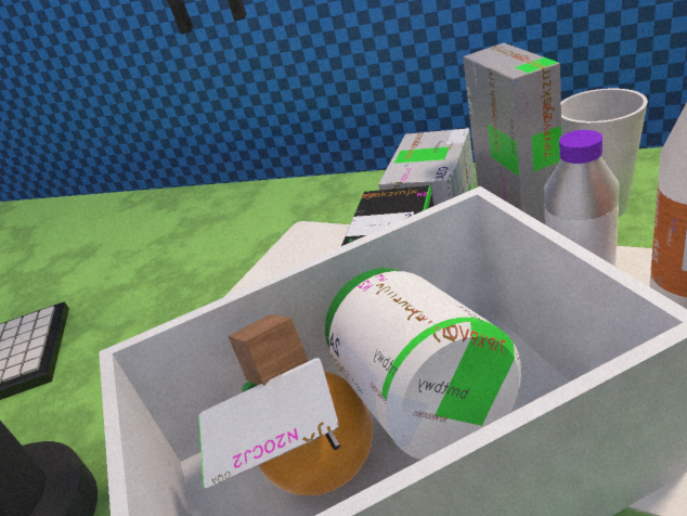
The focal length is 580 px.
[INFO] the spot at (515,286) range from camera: 17.4 inches
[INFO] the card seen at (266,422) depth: 13.5 inches
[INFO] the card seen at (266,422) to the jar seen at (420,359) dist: 4.2 inches
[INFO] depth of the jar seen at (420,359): 11.8 inches
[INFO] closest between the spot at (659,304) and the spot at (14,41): the spot at (659,304)
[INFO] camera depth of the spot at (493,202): 16.8 inches
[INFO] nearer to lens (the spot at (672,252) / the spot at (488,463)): the spot at (488,463)
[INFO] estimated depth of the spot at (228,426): 13.8 inches
